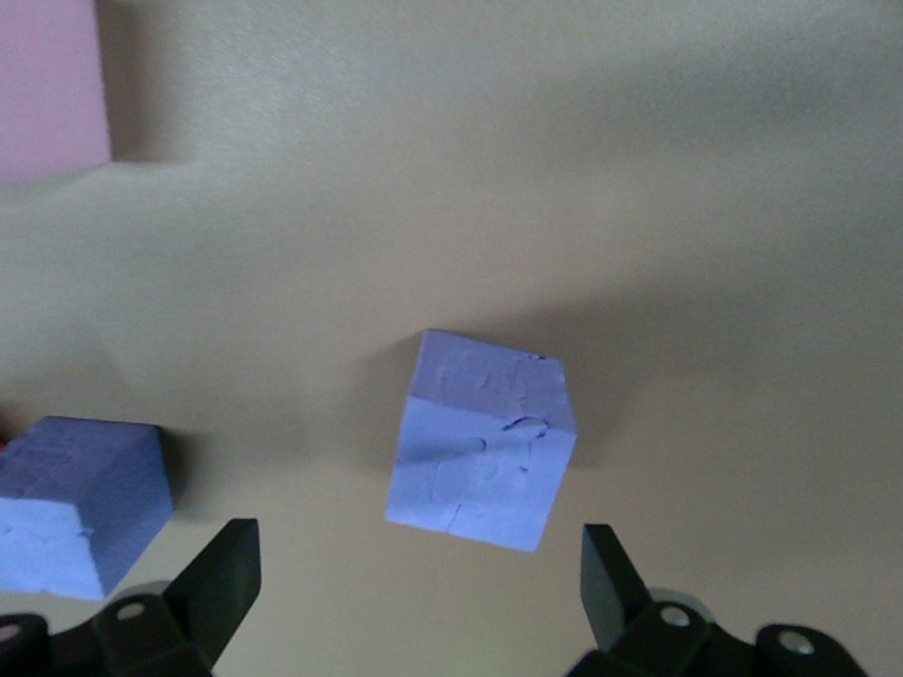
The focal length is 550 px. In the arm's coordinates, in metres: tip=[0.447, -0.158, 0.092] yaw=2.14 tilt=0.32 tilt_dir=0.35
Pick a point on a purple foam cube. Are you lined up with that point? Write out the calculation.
Purple foam cube: at (483, 440)
Spot straight below the gripper: (435, 471)
Offset right in the image ~ 0.017 m
Offset up in the image ~ 0.014 m
Image right, in the arm's axes = (cos(yaw), sin(yaw)) = (cos(2.14), sin(2.14)) = (-0.539, 0.842)
Image up, in the arm's axes = (-sin(yaw), cos(yaw)) = (-0.842, -0.539)
Move = offset right * image right + offset up * image up = 0.017 * (-0.539, 0.842) + 0.014 * (-0.842, -0.539) = (-0.021, 0.007) m
New position = tip + move = (0.447, -0.158) + (-0.021, 0.007) = (0.426, -0.151) m
Length of the move = sqrt((-0.021)**2 + 0.007**2) = 0.022 m
Lined up (within 0.02 m)? 0.022 >= 0.02, so no
